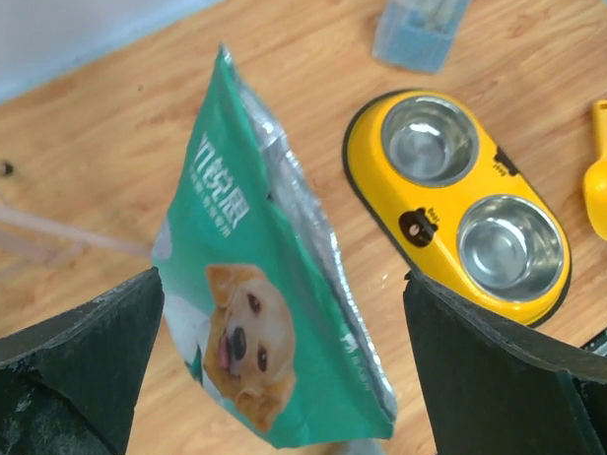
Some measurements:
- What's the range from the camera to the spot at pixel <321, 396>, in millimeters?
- The depth is 228 millimeters.
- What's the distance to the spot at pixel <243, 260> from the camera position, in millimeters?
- 267 millimeters.
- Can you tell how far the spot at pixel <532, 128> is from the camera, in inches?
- The depth is 25.5 inches.
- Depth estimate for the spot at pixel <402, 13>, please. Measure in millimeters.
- Roughly 585 millimeters from the viewpoint.
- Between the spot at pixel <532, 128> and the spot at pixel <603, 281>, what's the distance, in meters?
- 0.239 meters
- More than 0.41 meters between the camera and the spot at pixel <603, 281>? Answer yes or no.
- yes
